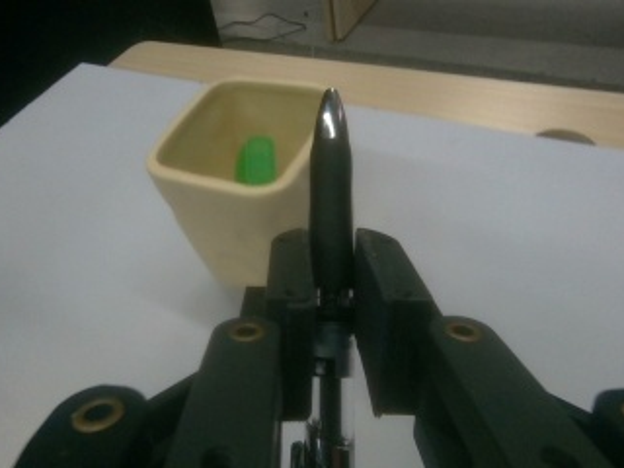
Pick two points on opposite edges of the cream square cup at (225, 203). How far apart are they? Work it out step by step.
Actual span ≈ 12.2 cm
Endpoints: (217, 279), (239, 79)
Span in the image = √((239 − 217)² + (279 − 79)²) = 201 px
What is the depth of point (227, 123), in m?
0.255
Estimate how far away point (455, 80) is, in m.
0.423
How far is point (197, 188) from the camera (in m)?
0.193
